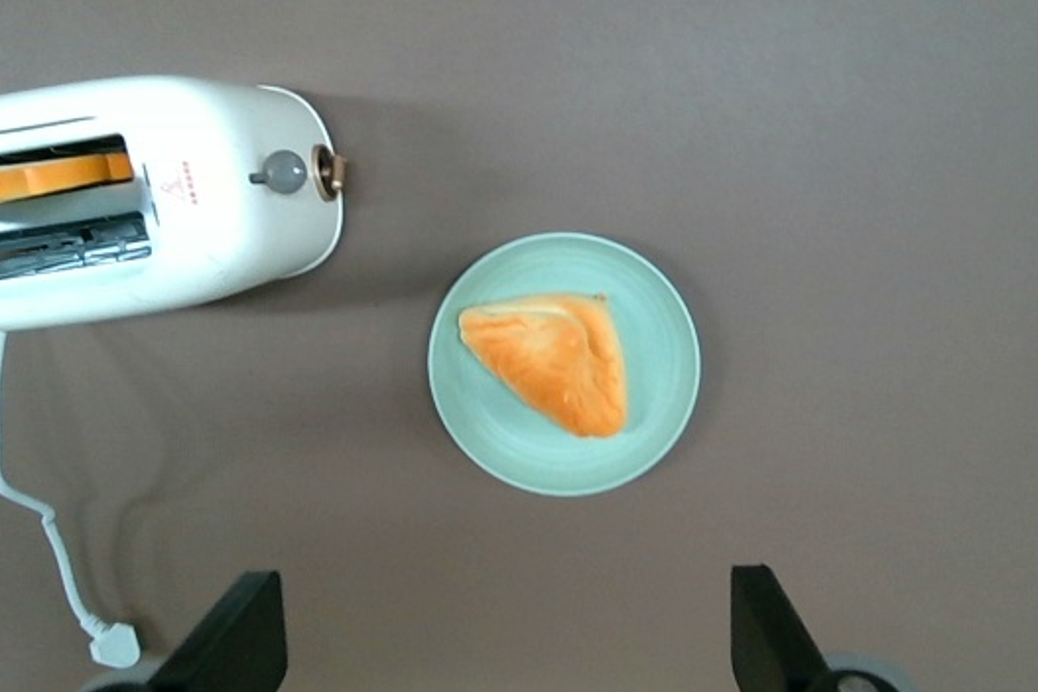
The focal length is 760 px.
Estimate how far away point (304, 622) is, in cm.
63.2
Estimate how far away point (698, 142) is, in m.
0.55
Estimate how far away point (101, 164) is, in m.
0.42
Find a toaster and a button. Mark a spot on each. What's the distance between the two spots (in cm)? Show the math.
Toaster: at (221, 221), depth ≈ 40.8 cm
Button: at (325, 172), depth ≈ 51.9 cm
Offset in the image plane ≈ 5.0 cm
Depth offset = 51.9 - 40.8 = 11.1 cm
Straight-line distance = √(offset in the image plane² + depth offset²) = √(5.0² + 11.1²) = 12.2 cm
